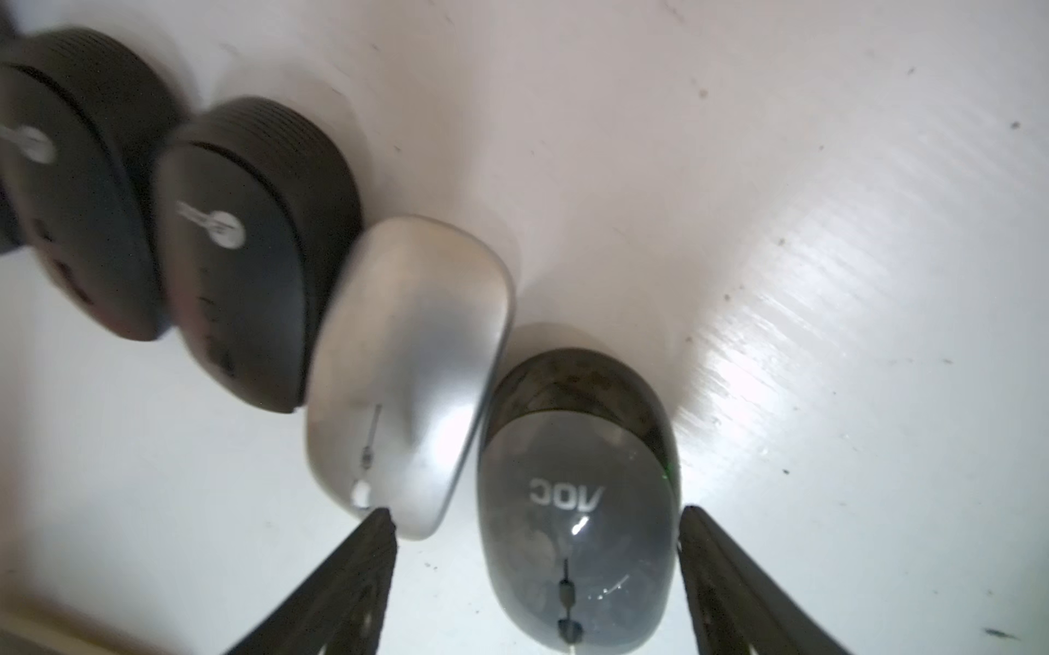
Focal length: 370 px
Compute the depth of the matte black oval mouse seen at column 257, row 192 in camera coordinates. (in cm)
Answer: 9.8cm.
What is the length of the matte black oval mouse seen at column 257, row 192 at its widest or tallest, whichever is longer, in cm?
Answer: I'd guess 8.5cm.
